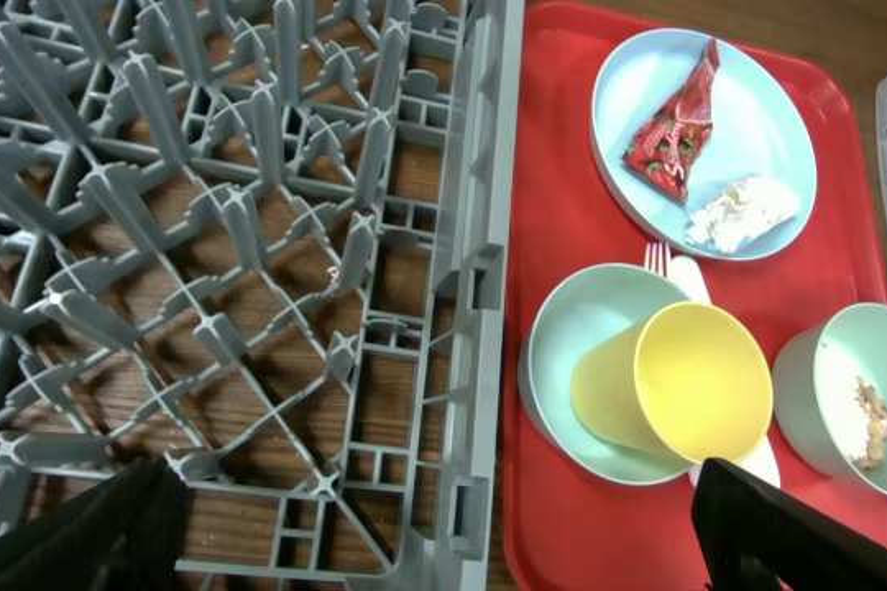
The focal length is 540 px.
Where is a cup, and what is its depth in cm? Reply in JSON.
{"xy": [670, 388], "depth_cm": 29.2}
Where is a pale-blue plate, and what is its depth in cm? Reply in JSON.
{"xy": [761, 140], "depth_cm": 41.3}
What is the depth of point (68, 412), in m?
0.248
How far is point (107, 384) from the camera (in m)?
0.265
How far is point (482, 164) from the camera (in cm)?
25.9
